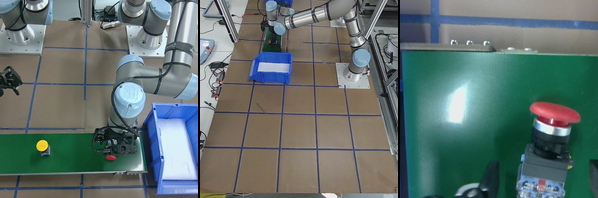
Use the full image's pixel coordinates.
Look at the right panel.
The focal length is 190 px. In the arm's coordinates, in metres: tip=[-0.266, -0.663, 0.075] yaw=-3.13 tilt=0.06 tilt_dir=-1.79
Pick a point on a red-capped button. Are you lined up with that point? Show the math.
Red-capped button: at (555, 113)
Going straight down, the gripper lands at: (543, 168)
Error right in the image: about 0.010 m
Error up in the image: about 0.047 m
Image right, in the arm's axes = (cos(yaw), sin(yaw)) = (cos(-3.13), sin(-3.13)) = (-1.000, -0.012)
Image up, in the arm's axes = (-sin(yaw), cos(yaw)) = (0.012, -1.000)
Move = error right * image right + error up * image up = 0.010 * (-1.000, -0.012) + 0.047 * (0.012, -1.000) = (-0.009, -0.047) m
Goal = tip + move = (-0.266, -0.663) + (-0.009, -0.047) = (-0.275, -0.710) m
Length of the move = sqrt((-0.009)^2 + (-0.047)^2) = 0.048 m
Lined up (within 0.02 m)? 0.048 >= 0.02, so no
